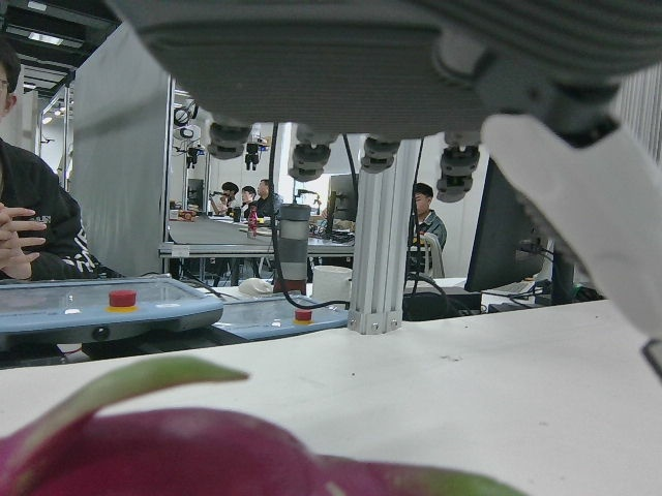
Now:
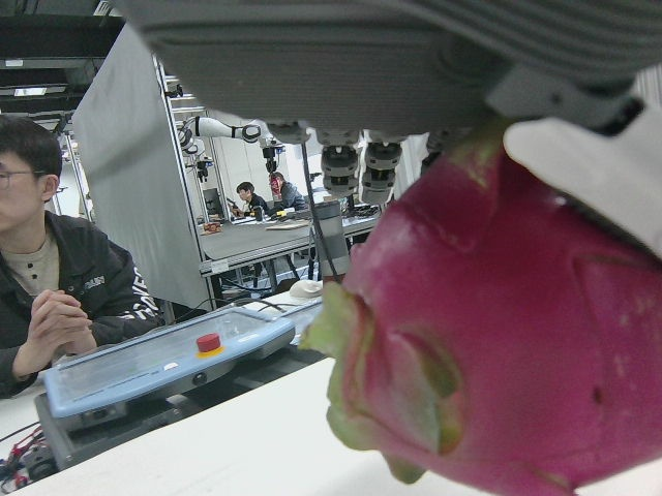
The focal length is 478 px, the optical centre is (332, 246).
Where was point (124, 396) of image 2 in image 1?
[8, 328]
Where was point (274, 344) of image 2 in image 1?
[194, 320]
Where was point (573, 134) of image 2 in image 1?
moved
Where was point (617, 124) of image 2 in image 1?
on the gripper
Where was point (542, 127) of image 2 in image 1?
moved
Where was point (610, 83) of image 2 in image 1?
on the gripper
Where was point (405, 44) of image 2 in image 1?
on the gripper
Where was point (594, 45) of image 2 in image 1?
on the gripper
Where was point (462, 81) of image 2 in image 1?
on the gripper
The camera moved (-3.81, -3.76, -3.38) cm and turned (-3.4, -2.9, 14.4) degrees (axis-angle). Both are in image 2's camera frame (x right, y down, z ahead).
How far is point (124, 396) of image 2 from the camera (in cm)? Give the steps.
In image 1: (8, 328)
Lens distortion: small
Corrected for the turn = (8, 328) rotated by (3.4, 2.9, -14.4) degrees = (71, 369)
Disparity in x = 71 - 124 = -53 px
Pixels from centre = 71 - 332 = -261 px
Depth = (focal length * move right - pixels from centre * move ahead) / disparity = (478 * (-3.81) - (-261) * (-3.38)) / (-53) = (-1821.18 - 882.18) / (-53) = -2703.36 / (-53) = 51.0 cm
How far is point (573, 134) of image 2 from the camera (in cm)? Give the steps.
In image 1: it moved, so can't triangulate
Estimated depth ≈ 7.6 cm
